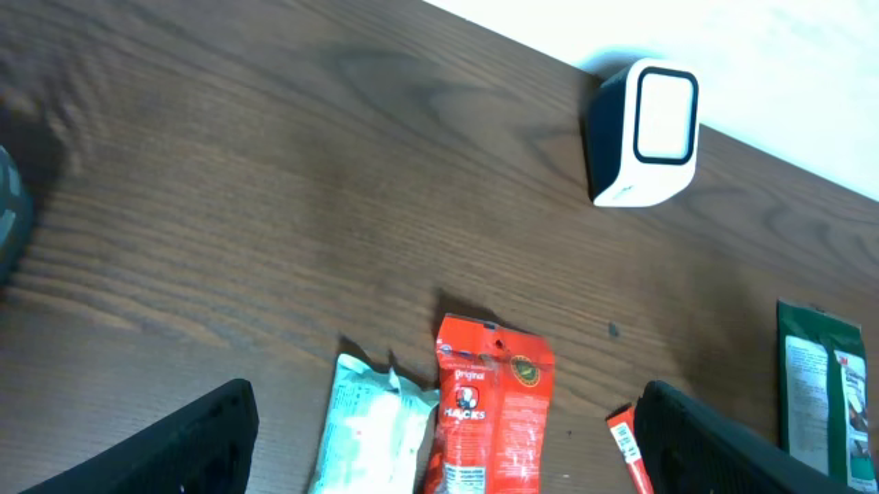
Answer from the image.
- Sliding the camera sideways to get the orange-and-white packet at 621,423 out of the shot quickest, which way should it move, left or right?
= left
- From the camera's view, is it false that the larger red snack packet at 496,358 is to the right of the gripper?
= no
